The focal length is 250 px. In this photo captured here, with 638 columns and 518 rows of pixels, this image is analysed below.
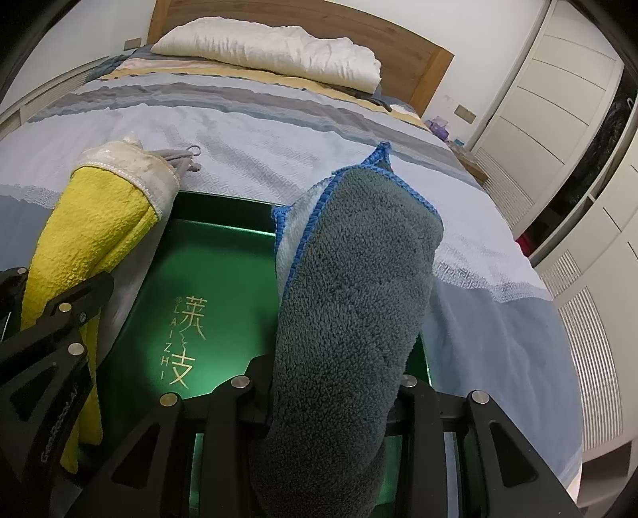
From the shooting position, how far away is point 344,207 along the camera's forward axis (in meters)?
0.08

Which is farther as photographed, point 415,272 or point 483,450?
point 415,272

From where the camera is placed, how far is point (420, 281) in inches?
2.96

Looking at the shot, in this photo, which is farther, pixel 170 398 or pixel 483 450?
pixel 170 398

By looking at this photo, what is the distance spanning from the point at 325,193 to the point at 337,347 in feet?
0.16

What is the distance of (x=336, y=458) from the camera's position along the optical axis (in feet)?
0.18

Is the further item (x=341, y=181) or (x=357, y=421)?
(x=341, y=181)

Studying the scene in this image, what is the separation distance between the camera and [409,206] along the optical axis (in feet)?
0.26

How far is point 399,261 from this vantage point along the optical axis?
2.87 inches

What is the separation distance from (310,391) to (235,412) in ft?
0.08

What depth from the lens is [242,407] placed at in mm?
68

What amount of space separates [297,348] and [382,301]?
0.090ft

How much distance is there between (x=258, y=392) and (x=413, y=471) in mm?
53

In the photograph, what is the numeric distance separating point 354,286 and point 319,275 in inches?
0.42

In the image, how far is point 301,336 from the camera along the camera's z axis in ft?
0.22

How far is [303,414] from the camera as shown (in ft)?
0.20

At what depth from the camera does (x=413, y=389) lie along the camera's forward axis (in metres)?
0.07

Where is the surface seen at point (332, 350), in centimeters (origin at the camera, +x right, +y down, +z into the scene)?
(0.5, 2.0, 6.4)

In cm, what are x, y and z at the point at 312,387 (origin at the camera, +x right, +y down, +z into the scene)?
(0.0, 3.0, 6.2)

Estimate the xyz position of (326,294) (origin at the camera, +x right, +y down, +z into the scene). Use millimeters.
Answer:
(3, 5, 69)

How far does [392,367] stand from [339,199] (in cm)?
5.5
